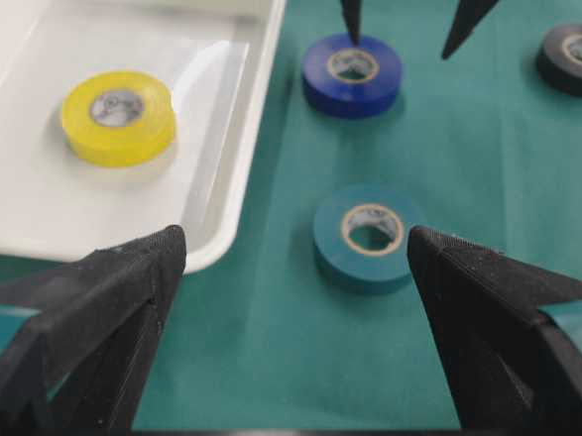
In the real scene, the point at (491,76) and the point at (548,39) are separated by 5.7 cm, point to point.
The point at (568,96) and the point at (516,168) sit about 9.4 cm from each other.
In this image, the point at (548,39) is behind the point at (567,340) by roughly 40.6 cm.
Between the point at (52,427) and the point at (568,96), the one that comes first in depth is the point at (52,427).
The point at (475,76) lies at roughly 49.3 cm from the camera.
